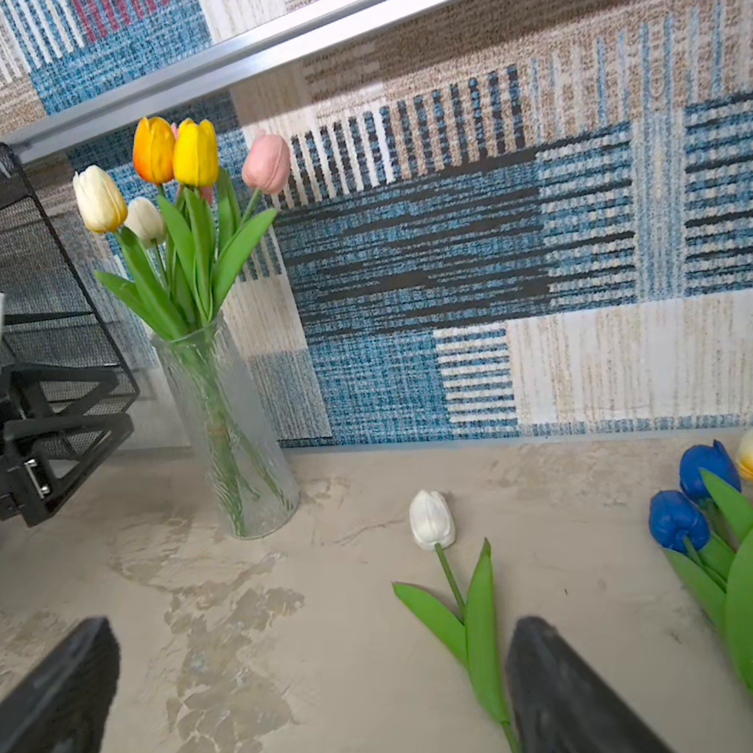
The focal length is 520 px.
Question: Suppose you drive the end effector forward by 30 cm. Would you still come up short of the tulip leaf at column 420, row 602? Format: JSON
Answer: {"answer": false}

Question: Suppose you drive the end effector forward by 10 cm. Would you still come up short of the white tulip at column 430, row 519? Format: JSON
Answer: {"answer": true}

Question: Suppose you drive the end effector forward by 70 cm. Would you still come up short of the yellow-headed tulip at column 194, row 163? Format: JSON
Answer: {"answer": false}

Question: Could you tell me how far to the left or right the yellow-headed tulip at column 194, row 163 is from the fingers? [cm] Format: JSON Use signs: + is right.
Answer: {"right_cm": -8.3}

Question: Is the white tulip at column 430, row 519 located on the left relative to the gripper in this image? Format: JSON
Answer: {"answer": false}

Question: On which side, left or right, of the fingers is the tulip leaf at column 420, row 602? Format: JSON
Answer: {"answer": "right"}

